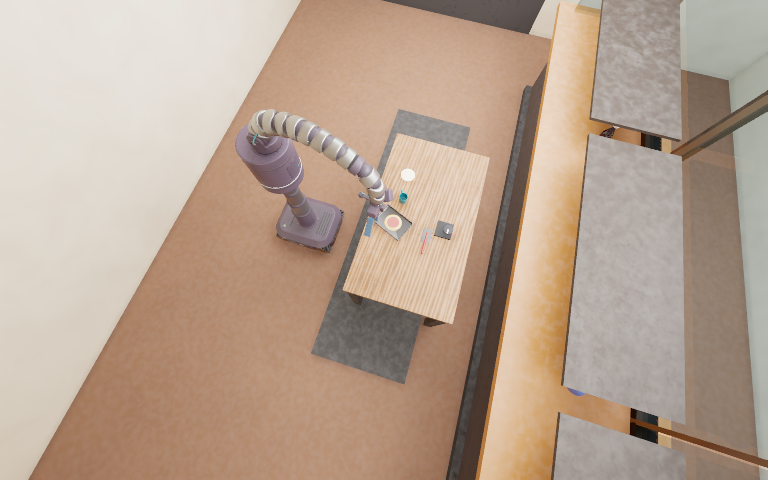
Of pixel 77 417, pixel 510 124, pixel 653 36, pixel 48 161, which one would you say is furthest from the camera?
pixel 510 124

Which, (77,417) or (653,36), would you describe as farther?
(77,417)

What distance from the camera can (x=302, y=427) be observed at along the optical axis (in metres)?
2.320

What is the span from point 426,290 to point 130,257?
8.011 ft

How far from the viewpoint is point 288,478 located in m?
2.215

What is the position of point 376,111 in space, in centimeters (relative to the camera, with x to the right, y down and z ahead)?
(-8.2, -140.1, 327.4)

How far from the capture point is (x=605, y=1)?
2.139 m

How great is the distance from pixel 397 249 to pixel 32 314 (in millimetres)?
2360

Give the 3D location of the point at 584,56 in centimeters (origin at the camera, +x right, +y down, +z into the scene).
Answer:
(158.4, -145.0, 237.3)

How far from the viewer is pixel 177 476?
220.7 cm

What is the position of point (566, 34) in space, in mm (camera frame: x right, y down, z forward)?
(1486, -1673, 2445)

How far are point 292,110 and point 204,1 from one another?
108.0 centimetres

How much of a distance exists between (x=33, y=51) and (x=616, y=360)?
3.291m

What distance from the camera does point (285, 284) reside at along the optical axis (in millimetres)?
2664

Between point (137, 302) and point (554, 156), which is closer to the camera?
point (554, 156)

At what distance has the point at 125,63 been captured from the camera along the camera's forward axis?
2017 millimetres

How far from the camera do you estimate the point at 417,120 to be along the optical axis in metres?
3.215

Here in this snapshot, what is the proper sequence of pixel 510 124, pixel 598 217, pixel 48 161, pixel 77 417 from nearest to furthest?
pixel 598 217
pixel 48 161
pixel 77 417
pixel 510 124

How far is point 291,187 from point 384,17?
312.3 cm

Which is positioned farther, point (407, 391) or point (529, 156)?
point (529, 156)

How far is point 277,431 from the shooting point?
7.573 feet

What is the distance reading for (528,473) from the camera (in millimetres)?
1492

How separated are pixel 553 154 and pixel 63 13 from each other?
119.23 inches
